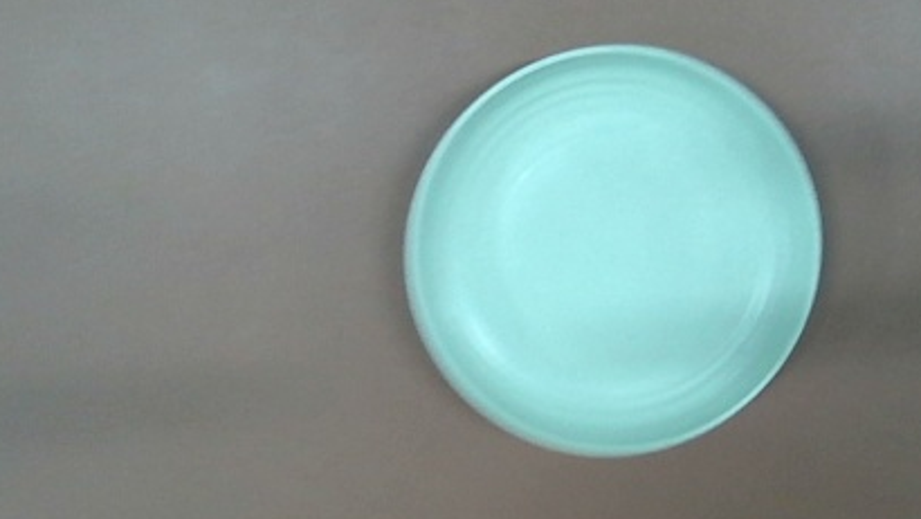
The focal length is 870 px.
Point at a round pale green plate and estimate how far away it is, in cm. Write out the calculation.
Pixel: (612, 239)
Edge pixels: (465, 398), (760, 102)
Apparent size = sqrt((760 - 465)**2 + (398 - 102)**2) = 418 px
Real size ~ 20.2 cm
Depth = focal length * real size / apparent size = 870 * 20.2 / 418 = 42.0 cm
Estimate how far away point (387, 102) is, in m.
0.429
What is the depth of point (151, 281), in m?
0.447
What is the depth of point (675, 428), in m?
0.447
